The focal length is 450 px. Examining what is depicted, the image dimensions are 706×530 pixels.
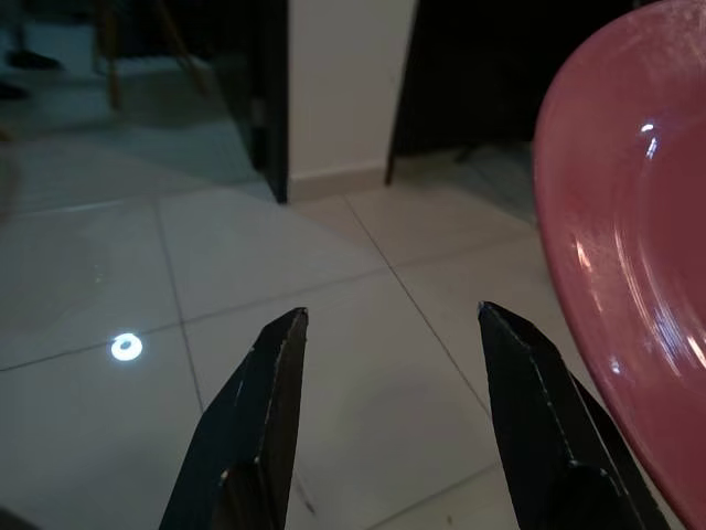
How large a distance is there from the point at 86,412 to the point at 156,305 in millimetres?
247

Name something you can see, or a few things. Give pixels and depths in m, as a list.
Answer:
- plate (628, 275): 0.122 m

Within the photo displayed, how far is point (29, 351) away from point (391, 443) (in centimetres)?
71.6

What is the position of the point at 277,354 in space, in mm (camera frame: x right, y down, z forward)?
(-15, 17, 83)

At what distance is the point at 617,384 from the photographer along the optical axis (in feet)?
0.31

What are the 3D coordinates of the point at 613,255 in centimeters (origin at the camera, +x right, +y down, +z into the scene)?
(6.9, -0.2, 12.4)

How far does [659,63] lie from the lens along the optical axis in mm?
146

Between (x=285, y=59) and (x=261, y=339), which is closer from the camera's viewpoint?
(x=261, y=339)

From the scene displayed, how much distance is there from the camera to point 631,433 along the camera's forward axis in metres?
0.09

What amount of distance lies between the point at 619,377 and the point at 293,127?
1141 millimetres

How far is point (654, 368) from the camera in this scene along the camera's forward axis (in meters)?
0.11

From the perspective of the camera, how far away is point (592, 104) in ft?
0.47

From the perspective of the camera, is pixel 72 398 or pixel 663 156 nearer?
pixel 663 156

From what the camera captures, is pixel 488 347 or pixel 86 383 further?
pixel 86 383

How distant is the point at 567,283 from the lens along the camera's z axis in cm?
11.0

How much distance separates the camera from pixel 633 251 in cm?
12.8

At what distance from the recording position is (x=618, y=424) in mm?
87

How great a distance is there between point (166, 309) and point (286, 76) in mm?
590
